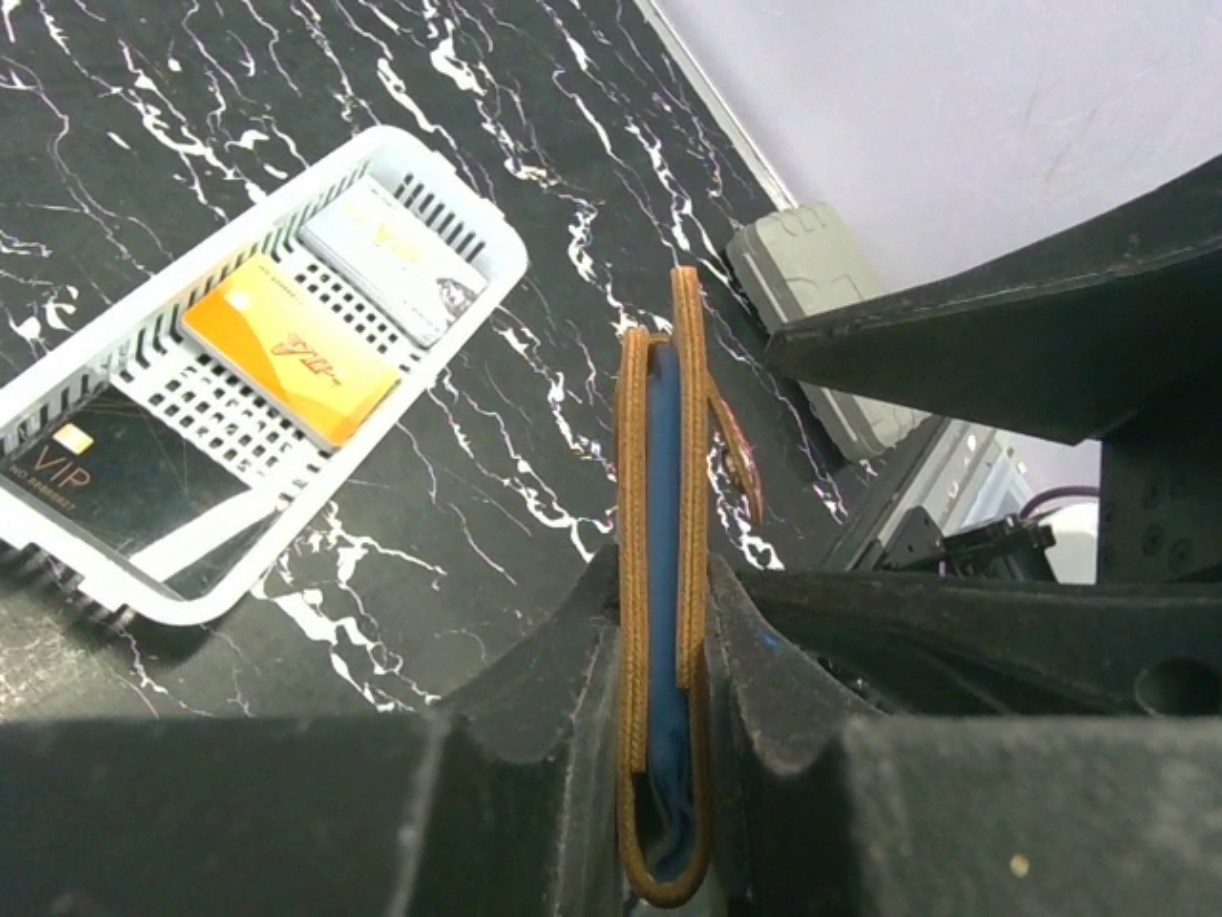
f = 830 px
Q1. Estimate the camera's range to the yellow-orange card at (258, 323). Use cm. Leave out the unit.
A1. 37.5

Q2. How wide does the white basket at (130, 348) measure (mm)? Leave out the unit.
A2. 113

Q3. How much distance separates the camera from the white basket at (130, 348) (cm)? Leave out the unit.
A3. 33.8

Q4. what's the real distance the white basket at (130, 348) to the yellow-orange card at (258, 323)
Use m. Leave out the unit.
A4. 0.054

